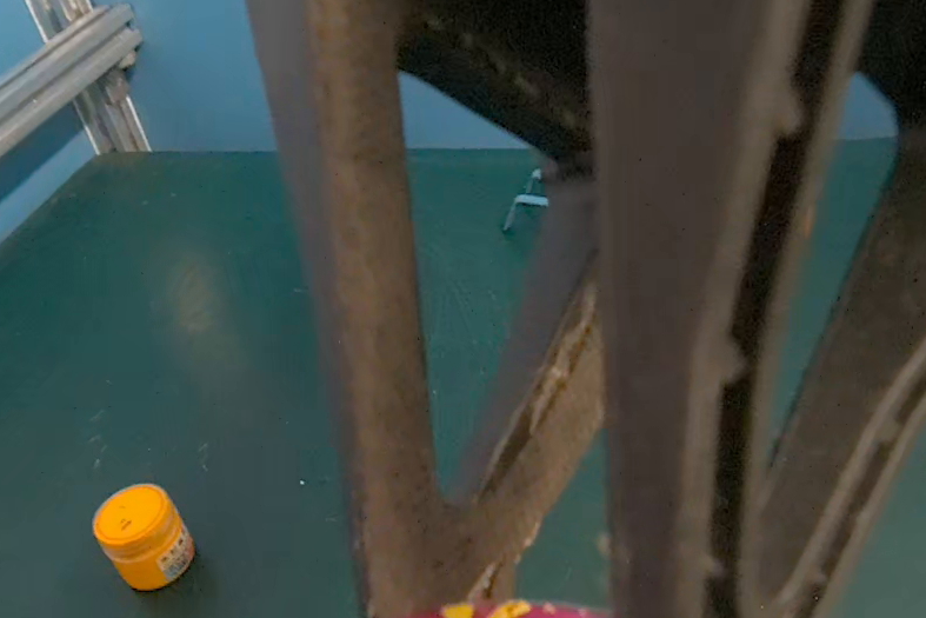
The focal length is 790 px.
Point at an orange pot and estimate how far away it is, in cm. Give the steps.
Position in the image: (144, 535)
Edge pixels: (117, 492), (172, 584)
Apparent size = √((172 − 117)² + (584 − 492)²) = 107 px
Physical size ≈ 4.5 cm
Distance from the camera = focal length × physical size / apparent size = 790 × 4.5 / 107 = 33.2 cm
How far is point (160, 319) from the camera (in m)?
0.493
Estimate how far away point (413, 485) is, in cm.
9.1
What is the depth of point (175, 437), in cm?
42.0
